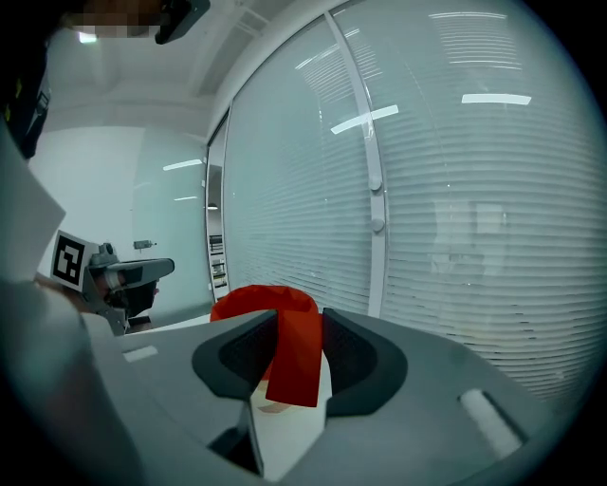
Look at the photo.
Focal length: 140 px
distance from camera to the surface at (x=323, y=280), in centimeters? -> 46.5 cm
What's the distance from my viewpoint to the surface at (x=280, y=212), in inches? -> 23.0 in
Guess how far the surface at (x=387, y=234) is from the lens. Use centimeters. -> 31.9 cm
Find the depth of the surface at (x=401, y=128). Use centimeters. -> 25.8 cm
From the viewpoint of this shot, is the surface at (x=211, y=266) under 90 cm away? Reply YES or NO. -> NO
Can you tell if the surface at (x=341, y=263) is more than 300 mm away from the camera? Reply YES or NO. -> YES
